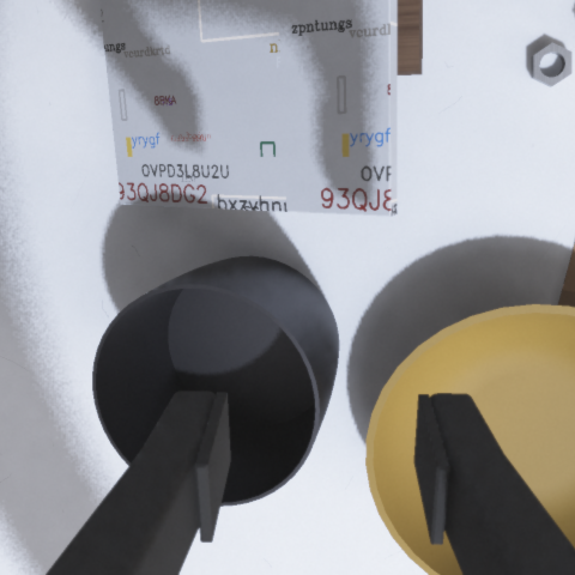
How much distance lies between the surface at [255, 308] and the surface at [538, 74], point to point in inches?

5.5

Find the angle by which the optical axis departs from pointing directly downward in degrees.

20

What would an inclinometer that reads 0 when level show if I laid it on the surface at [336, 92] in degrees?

16

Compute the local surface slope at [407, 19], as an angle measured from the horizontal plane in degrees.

0

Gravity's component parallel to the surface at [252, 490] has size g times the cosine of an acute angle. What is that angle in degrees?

1

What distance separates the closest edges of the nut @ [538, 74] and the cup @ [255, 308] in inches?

4.5

